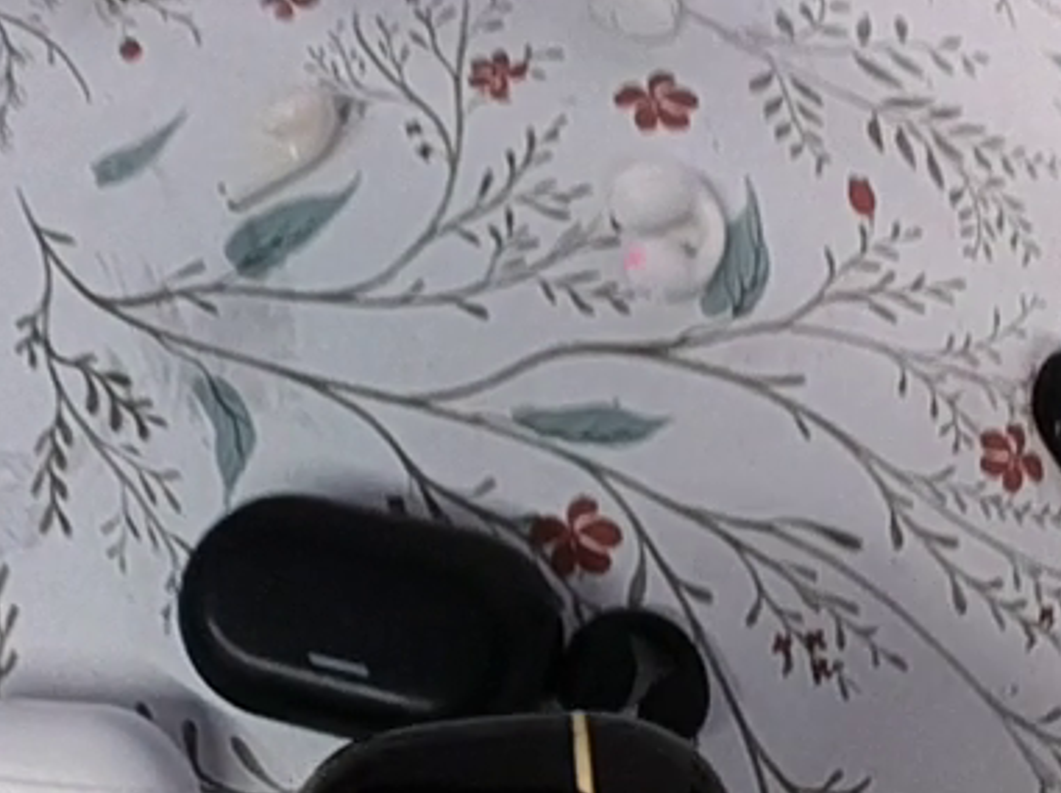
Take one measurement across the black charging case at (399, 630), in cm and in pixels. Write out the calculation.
Real span ≈ 6.3 cm
Opposite edges: (183, 589), (555, 661)
Span in pixels = sqrt((555 - 183)^2 + (661 - 589)^2) = 379 px
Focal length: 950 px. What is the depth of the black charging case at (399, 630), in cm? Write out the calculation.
Depth = focal length * real span / span in pixels = 950 * 6.3 / 379 = 15.8 cm
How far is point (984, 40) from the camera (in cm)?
19.4
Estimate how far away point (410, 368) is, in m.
0.18
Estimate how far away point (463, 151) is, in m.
0.19
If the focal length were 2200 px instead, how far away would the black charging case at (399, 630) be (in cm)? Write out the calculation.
Depth = focal length * real span / span in pixels = 2200 * 6.3 / 379 = 36.6 cm
